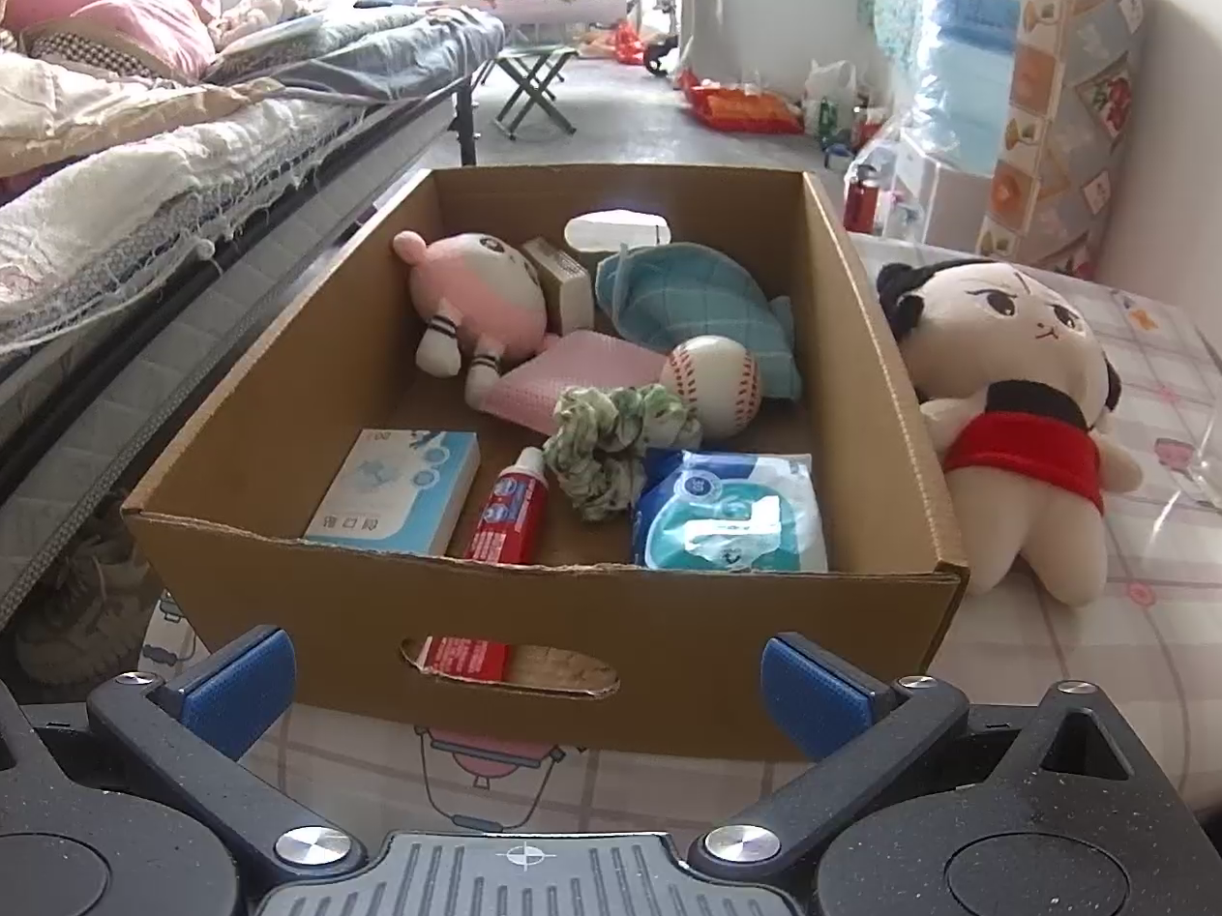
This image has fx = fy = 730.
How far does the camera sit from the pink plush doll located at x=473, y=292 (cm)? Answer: 44.3cm.
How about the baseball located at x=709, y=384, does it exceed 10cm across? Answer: No.
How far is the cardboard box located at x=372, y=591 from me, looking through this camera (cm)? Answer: 22.7cm.
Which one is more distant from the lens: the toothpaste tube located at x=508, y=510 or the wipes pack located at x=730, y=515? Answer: The toothpaste tube.
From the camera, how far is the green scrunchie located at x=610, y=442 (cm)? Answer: 36.2cm.
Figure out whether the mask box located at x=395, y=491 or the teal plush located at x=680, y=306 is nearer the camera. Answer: The mask box.
